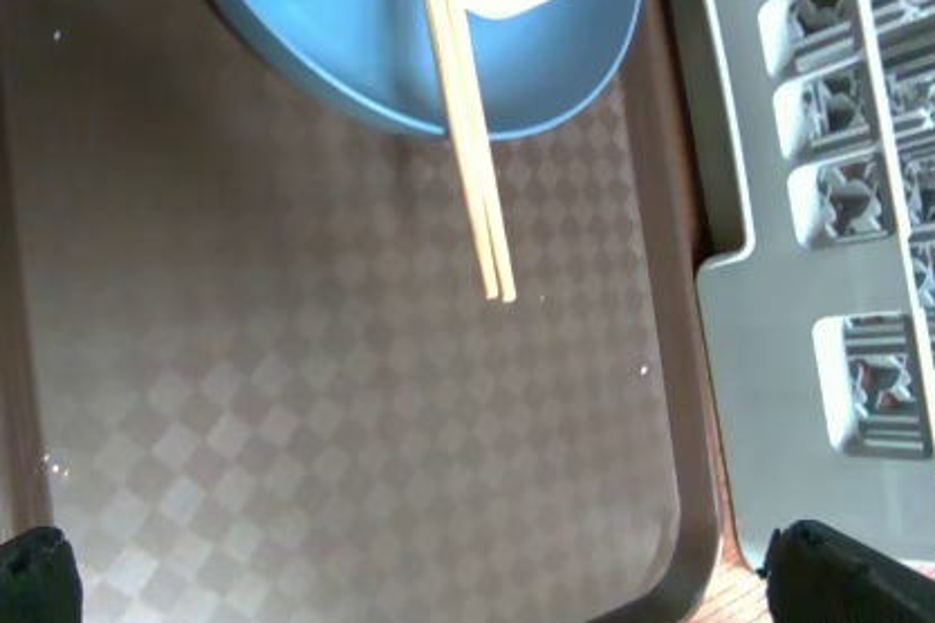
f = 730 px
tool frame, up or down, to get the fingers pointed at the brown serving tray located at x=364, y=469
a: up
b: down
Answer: b
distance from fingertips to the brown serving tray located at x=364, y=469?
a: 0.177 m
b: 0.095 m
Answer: a
